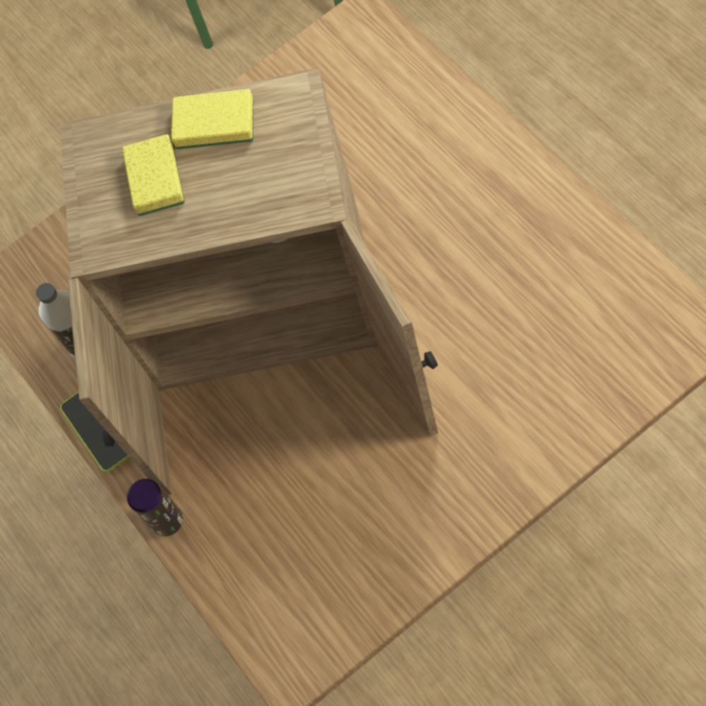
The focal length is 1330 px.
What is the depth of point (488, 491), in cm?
204.0
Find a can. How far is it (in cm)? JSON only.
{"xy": [154, 507], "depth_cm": 196.7}
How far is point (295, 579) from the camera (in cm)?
202.6
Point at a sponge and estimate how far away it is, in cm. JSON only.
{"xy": [153, 175], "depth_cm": 183.8}
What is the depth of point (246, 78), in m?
2.424
